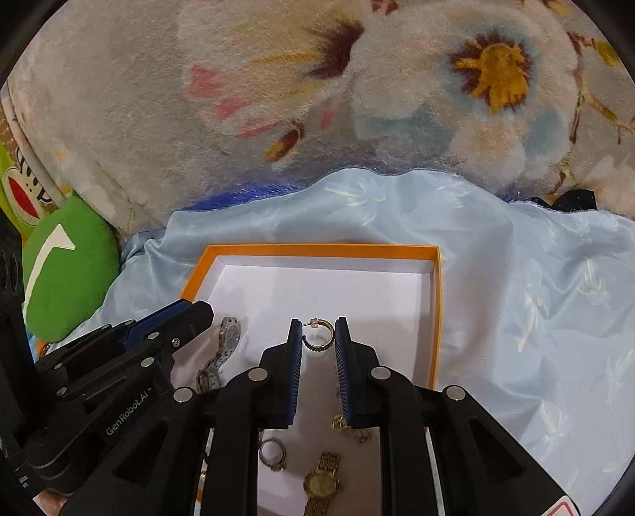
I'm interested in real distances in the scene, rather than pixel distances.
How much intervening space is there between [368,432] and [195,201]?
1.049ft

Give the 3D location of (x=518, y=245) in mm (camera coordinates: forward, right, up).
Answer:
(127, 136, 14)

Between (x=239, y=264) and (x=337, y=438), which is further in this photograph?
(x=239, y=264)

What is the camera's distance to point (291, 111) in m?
0.177

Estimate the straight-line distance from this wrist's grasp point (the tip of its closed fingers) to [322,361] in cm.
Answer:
4.0

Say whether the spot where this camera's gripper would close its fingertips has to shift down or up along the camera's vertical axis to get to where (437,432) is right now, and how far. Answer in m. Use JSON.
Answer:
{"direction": "down", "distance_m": 0.017}

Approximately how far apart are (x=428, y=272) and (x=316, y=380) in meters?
0.109

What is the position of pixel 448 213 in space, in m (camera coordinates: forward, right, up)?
(0.161, 0.096, 0.039)

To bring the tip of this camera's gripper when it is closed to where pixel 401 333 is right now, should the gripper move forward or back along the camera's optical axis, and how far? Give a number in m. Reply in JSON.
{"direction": "forward", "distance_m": 0.023}

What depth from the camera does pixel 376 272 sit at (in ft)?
0.600

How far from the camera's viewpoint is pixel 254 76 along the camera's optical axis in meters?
0.148

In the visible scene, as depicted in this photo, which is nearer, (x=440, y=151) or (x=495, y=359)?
(x=495, y=359)

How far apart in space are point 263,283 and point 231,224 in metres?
0.064

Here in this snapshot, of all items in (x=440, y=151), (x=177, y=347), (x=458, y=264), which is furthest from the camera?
(x=440, y=151)

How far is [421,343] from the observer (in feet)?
0.471

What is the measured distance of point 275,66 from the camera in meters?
0.140

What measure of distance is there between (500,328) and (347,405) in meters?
0.114

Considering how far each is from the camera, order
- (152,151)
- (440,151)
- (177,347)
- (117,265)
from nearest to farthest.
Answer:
(177,347)
(440,151)
(152,151)
(117,265)

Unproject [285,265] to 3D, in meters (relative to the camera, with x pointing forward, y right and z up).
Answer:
(0.211, -0.028, 0.001)

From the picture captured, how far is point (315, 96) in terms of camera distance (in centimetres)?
16.3

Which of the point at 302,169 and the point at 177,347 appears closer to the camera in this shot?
the point at 177,347

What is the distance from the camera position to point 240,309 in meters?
0.205

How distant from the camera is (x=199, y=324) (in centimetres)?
13.6

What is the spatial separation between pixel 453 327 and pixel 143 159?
37.2cm

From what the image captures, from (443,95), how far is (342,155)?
10.9 cm

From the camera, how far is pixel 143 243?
37.1cm

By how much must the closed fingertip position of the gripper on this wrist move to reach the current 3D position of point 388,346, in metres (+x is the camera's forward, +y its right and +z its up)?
(0.020, 0.044, -0.015)
